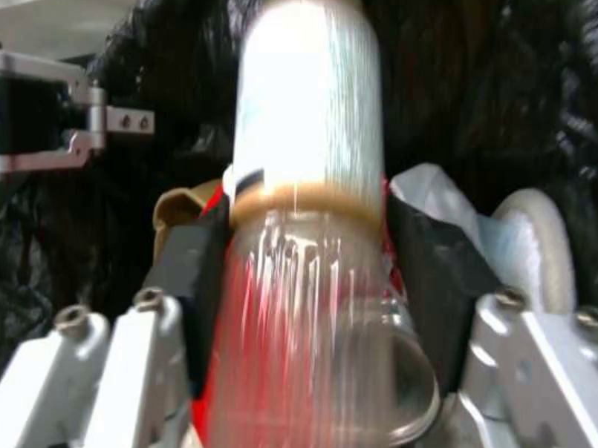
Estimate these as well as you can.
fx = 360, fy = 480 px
the surface at <154, 117> to the surface at <88, 255> dist (m): 0.072
the surface at <448, 129> to the surface at <180, 114> dist (m): 0.158
the surface at <1, 5> to the surface at <6, 249> dist (m): 0.167
nearer to lens (the surface at <468, 122> / the surface at <180, 114>): surface at <468, 122>
the surface at <154, 117> depth value (m): 0.219
the surface at <6, 249> range from camera (m): 0.170
